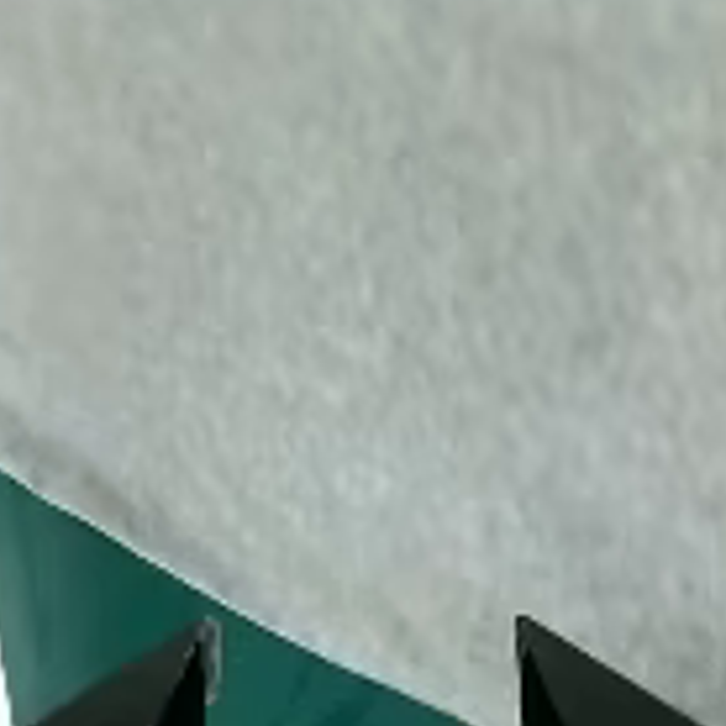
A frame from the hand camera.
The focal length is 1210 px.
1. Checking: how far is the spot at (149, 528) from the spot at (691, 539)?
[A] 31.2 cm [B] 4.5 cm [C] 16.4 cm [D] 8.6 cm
[C] 16.4 cm
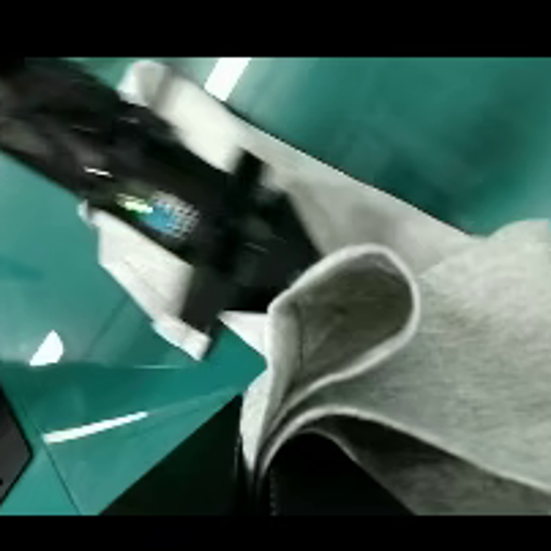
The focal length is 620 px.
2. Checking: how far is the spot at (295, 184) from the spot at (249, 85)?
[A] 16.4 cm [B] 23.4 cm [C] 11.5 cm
[C] 11.5 cm
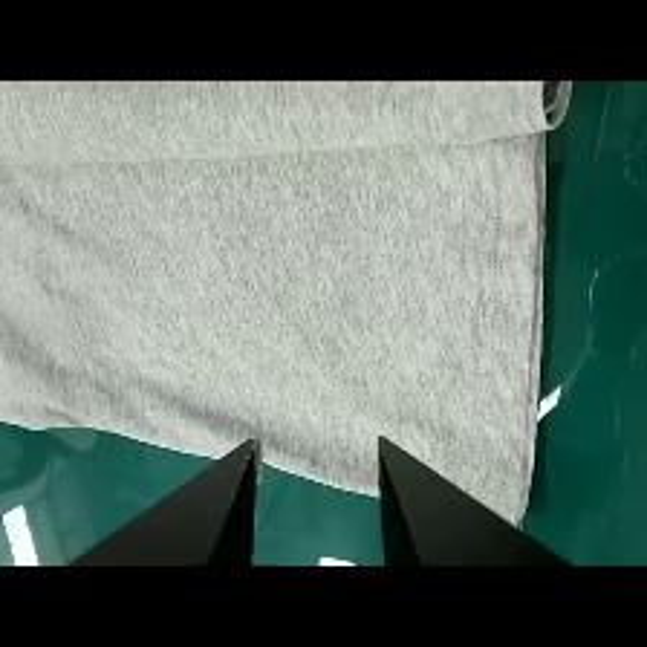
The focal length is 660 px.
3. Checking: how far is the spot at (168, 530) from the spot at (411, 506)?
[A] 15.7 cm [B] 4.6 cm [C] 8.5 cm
[B] 4.6 cm
